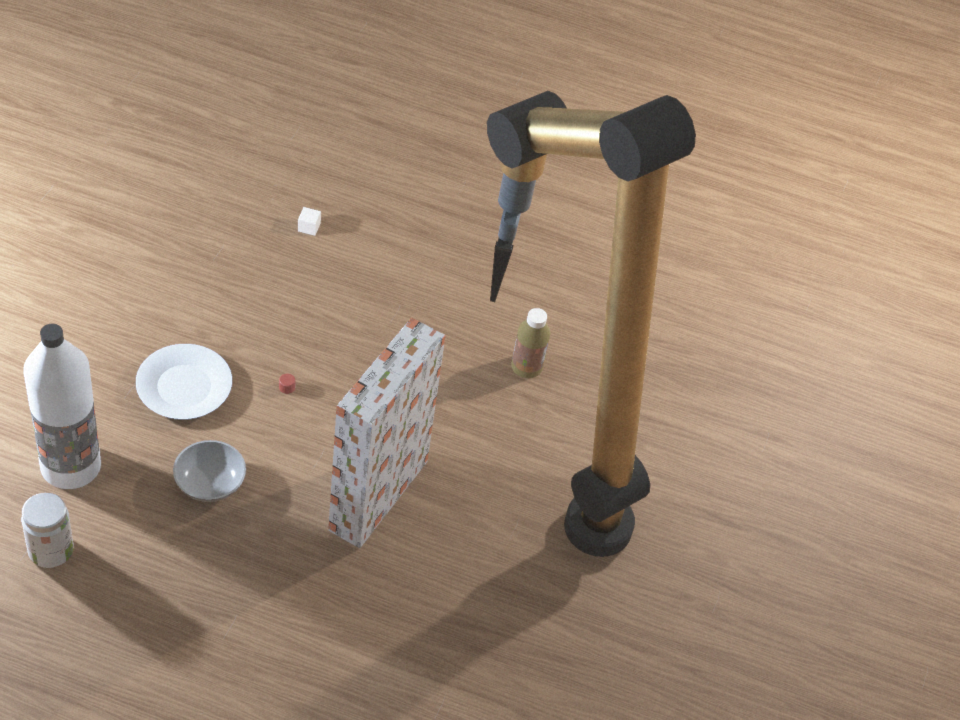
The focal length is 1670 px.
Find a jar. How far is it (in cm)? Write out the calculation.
Location: (47, 530)
Endpoints: (24, 534), (70, 526)
Span in the image = √((70 - 24)² + (534 - 526)²) = 47 px
True span ≈ 6.2 cm
Depth = focal length · true span / span in the image = 1670 · 6.2 / 47 = 220.3 cm
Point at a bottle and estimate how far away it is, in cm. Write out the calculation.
Location: (62, 410)
Endpoints: (31, 411), (93, 400)
Span in the image = √((93 - 31)² + (411 - 400)²) = 63 px
True span ≈ 8.5 cm
Depth = focal length · true span / span in the image = 1670 · 8.5 / 63 = 225.3 cm
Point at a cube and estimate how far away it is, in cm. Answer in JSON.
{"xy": [309, 221], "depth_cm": 280.0}
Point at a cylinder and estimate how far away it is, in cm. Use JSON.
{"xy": [287, 383], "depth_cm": 259.5}
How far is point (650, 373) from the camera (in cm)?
271.3
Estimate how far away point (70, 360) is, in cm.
227.2
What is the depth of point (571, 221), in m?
2.907
